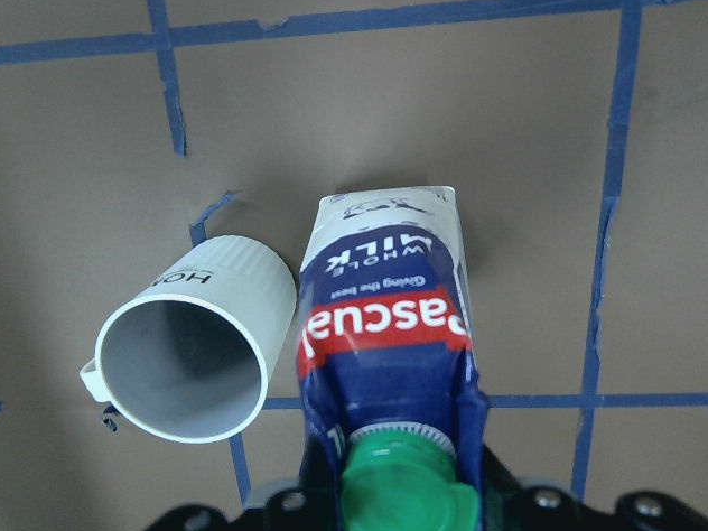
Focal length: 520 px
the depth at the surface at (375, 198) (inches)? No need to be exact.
9 in.
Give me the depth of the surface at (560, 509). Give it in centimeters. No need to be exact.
11 cm.
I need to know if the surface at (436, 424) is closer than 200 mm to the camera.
Yep.
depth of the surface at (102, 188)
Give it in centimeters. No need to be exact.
32 cm.
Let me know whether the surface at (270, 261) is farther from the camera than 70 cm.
Nope.
